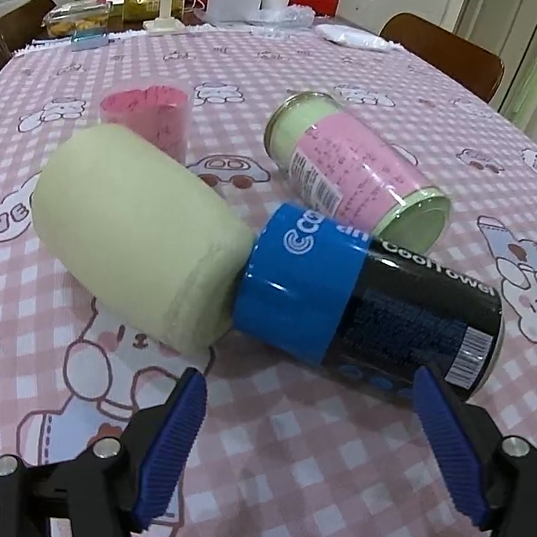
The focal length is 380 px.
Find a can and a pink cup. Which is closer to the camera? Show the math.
Can: at (347, 300), depth ≈ 14.1 cm
Pink cup: at (158, 111), depth ≈ 19.8 cm
Comparison: 14.1 < 19.8
Closer: can
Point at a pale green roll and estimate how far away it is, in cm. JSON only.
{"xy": [147, 238], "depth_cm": 13.2}
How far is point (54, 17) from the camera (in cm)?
47.4
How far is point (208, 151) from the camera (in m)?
0.291
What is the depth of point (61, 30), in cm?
49.9
